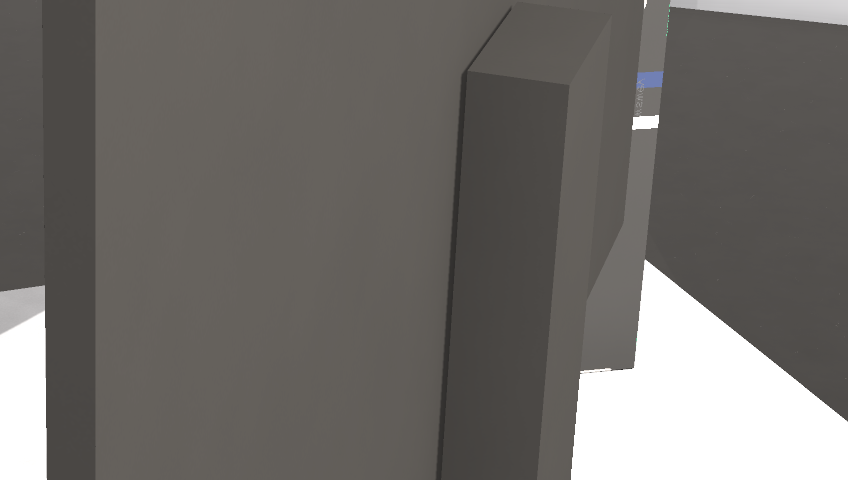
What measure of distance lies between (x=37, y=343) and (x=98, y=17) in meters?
0.732

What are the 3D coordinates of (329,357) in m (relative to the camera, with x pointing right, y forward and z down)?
(-0.019, 0.515, 0.024)

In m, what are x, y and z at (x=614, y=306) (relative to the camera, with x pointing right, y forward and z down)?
(0.081, 1.061, 0.028)

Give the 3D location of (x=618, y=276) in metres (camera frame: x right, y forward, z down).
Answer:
(0.082, 1.056, 0.015)

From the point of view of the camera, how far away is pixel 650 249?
344.2 cm

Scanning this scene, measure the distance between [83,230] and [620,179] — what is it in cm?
55.0

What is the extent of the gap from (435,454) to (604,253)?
0.261m

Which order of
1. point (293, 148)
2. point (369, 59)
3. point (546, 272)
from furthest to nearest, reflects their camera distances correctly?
point (546, 272) → point (369, 59) → point (293, 148)

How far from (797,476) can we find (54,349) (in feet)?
2.175

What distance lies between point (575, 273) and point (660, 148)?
3154 millimetres

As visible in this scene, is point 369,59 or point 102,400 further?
point 369,59

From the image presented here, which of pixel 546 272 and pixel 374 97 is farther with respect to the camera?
pixel 546 272

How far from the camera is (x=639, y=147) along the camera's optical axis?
1.033m

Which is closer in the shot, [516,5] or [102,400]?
[102,400]

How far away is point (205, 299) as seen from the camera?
42.3 centimetres

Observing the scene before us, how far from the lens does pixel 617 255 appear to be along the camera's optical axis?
1.051 m

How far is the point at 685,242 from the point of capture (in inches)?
136.59

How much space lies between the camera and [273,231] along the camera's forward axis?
0.458 metres

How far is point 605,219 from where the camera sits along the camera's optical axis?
34.61 inches

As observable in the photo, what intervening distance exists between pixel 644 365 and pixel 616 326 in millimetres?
27

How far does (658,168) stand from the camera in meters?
3.710

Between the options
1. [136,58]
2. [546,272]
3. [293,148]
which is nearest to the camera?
[136,58]

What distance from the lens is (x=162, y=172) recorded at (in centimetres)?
39.0
